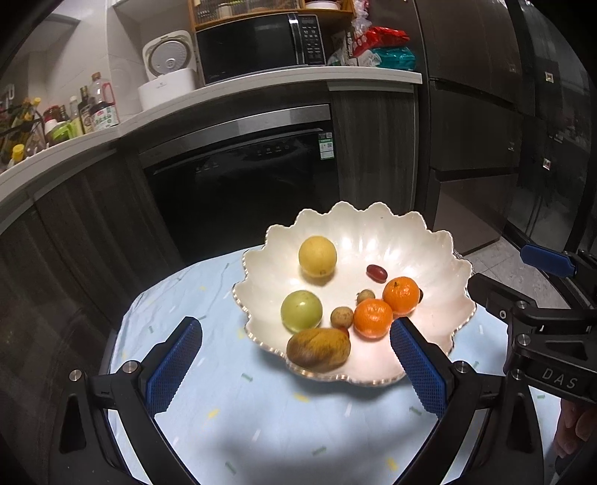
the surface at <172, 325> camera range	29 cm.
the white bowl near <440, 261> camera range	26 cm.
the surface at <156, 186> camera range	59 cm.
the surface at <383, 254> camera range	34 cm.
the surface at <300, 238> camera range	35 cm.
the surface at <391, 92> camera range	56 cm.
